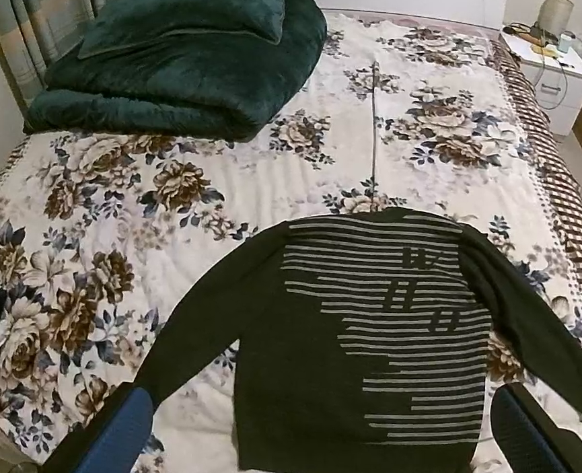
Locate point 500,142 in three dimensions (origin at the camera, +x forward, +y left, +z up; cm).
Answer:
(104.6, -59.3, 27.9)

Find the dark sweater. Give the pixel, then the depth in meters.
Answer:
[371, 338], 0.724 meters

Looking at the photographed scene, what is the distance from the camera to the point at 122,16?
113.0 centimetres

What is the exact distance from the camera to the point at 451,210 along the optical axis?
0.90 m

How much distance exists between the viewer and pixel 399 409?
0.64 metres

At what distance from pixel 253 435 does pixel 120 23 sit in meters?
1.24

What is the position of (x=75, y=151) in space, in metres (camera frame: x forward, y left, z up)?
(1.070, 0.635, 0.255)

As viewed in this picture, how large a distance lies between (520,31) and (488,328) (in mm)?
1604

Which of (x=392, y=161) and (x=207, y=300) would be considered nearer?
(x=207, y=300)

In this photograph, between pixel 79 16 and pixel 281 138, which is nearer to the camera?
pixel 281 138

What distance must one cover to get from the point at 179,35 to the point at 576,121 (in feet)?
6.44

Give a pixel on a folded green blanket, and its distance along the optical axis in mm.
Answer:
(181, 70), 1043 mm

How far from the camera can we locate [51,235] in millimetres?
895

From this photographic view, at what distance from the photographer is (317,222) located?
866mm

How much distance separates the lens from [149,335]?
2.445 ft

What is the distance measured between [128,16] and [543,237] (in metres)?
1.36

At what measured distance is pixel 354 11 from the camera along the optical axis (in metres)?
1.62

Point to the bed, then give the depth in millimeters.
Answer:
[248, 184], 974 millimeters

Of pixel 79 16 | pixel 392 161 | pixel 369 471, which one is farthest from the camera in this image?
pixel 79 16

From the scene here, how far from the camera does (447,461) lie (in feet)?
1.93
